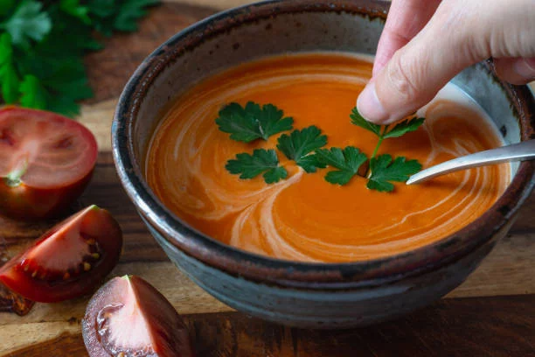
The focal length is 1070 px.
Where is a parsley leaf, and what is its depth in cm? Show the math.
Pixel: (253, 122)
Edge pixels: (216, 121), (293, 122)
Size in pixels = √((293 − 216)² + (122 − 121)²) = 77 px
Physical size ≈ 2.8 cm
Distance = focal length × physical size ÷ size in pixels = 1070 × 2.8 ÷ 77 = 38.9 cm
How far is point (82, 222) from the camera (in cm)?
38.2
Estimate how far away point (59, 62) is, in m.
0.47
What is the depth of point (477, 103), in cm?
39.7
